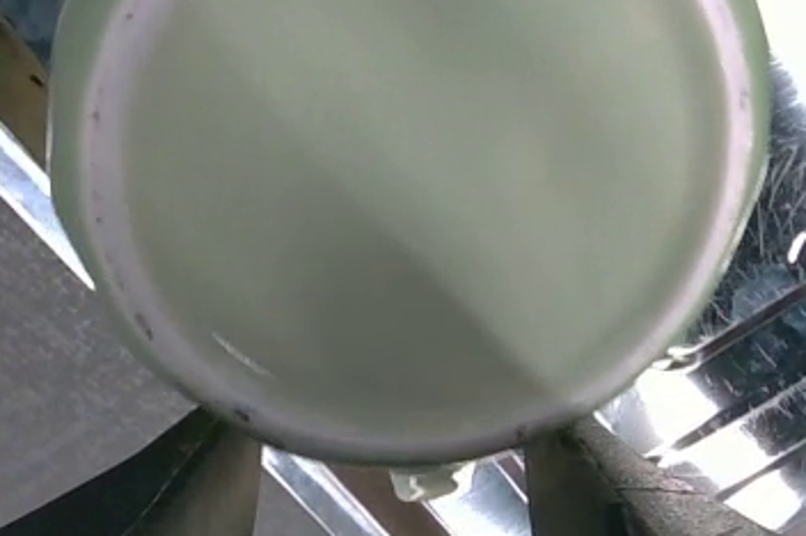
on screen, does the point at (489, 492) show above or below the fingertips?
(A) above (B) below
(B) below
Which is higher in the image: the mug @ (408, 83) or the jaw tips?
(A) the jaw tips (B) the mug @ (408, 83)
(B) the mug @ (408, 83)
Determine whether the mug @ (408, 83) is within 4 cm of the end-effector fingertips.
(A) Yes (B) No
(B) No
